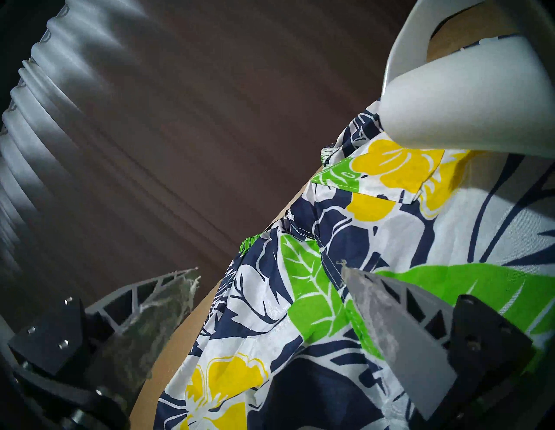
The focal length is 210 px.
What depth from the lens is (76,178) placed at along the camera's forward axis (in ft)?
3.466

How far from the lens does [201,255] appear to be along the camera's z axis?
117.8cm

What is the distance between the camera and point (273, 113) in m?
1.022

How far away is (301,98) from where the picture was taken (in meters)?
1.000

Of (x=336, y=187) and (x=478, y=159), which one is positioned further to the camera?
(x=336, y=187)

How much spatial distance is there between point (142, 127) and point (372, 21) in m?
1.304

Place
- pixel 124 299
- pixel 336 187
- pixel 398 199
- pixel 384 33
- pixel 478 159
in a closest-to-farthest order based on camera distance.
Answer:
pixel 124 299 → pixel 478 159 → pixel 398 199 → pixel 336 187 → pixel 384 33

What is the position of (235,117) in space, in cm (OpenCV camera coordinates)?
(-19.4, -48.4, 102.8)

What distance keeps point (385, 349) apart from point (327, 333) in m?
0.062

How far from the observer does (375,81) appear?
962 millimetres

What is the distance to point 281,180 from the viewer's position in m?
1.105

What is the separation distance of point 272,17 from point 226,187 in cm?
88.0

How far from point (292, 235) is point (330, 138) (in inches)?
36.63

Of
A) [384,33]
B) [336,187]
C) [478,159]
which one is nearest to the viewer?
[478,159]

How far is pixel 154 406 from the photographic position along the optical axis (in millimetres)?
283

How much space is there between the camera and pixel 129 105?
39.40 inches

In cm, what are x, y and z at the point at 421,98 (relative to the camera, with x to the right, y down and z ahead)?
(6.2, -4.9, 7.9)

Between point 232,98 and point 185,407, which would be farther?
point 232,98

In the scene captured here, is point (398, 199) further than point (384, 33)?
No

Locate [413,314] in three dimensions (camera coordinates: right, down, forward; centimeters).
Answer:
(4.9, 3.6, 6.8)

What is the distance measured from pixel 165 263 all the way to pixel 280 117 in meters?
1.034

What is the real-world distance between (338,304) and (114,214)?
1371 mm

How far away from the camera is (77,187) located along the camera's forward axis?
1070mm
